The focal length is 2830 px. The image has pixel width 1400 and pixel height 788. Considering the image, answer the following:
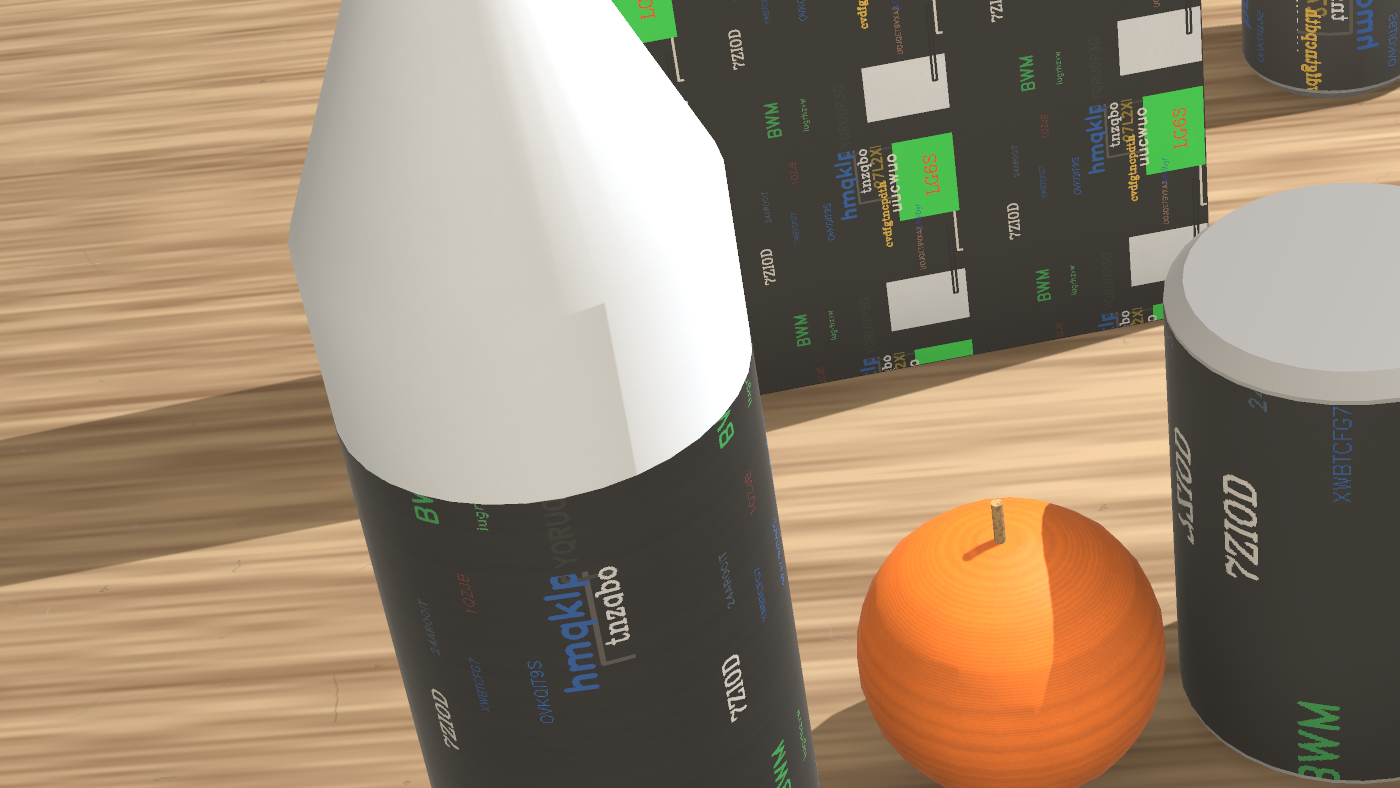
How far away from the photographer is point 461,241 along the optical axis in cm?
45.2

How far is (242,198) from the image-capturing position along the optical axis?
2.822ft

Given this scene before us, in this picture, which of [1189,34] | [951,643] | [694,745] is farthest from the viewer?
[1189,34]

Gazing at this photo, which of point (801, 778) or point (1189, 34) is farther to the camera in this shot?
point (1189, 34)

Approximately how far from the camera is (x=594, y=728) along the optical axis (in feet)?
1.67

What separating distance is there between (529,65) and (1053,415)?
0.993 ft

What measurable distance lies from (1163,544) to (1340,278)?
127 millimetres

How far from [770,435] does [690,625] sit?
0.23 metres

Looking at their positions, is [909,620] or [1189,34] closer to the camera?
[909,620]

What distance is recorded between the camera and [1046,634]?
1.892 feet

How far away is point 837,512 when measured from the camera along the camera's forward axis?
2.301ft

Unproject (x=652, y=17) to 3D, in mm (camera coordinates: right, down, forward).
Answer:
(-11, -90, 675)

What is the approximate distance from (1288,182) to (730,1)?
0.650 feet

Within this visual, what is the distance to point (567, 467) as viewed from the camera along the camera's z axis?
473 mm

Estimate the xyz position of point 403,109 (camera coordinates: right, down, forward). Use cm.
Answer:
(-4.7, -4.5, 45.0)

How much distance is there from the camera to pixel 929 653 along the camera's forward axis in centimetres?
58.2

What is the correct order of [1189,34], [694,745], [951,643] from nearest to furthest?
[694,745], [951,643], [1189,34]

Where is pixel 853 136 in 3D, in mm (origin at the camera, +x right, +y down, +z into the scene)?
(38, -64, 701)

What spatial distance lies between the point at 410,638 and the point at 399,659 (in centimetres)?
1.7

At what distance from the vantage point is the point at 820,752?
634mm

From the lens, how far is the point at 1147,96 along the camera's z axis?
706mm

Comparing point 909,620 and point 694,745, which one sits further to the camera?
point 909,620

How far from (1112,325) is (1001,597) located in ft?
0.60
